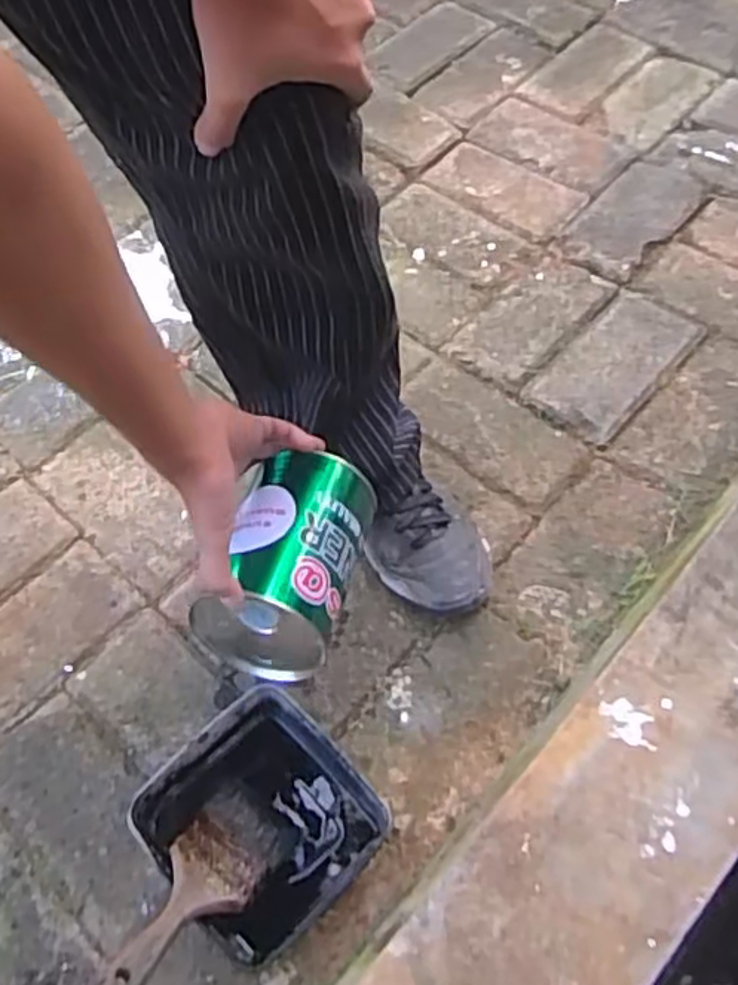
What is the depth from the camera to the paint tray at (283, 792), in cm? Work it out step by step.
Opposite edges: (196, 918), (358, 771)
Physical span across the view ≈ 17.7 cm
Apparent span = sqrt((358 - 196)^2 + (918 - 771)^2) = 219 px
Focal length ≈ 880 px
Depth = focal length * physical span / apparent span = 880 * 17.7 / 219 = 71.1 cm
